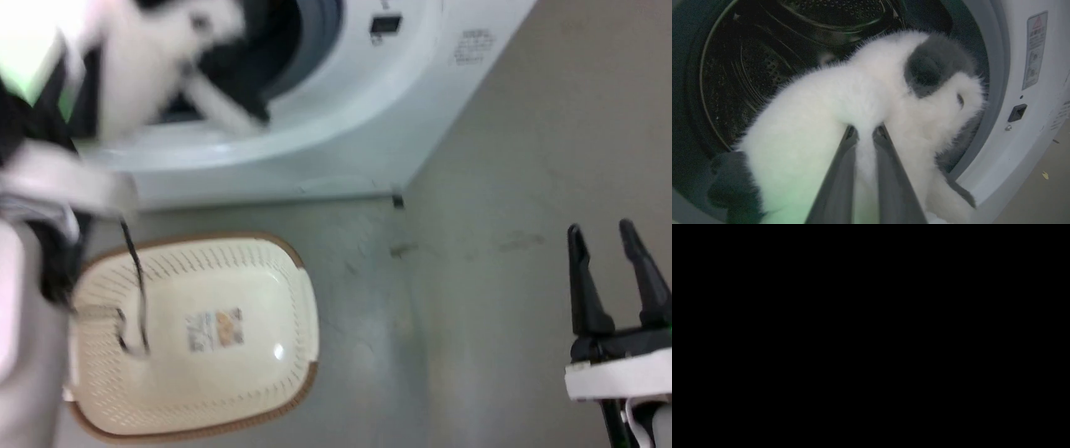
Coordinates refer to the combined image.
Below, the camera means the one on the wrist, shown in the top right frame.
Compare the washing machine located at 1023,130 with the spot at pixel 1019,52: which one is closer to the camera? The spot at pixel 1019,52 is closest.
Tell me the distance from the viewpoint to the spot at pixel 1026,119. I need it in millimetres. Roughly 181 mm from the viewpoint.
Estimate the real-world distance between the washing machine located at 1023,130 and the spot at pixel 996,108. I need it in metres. I'd say 0.085 m.
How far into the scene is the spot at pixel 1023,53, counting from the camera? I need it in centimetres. About 13.2 cm from the camera.
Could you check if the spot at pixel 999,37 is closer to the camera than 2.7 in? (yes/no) no
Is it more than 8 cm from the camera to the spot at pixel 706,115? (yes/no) yes
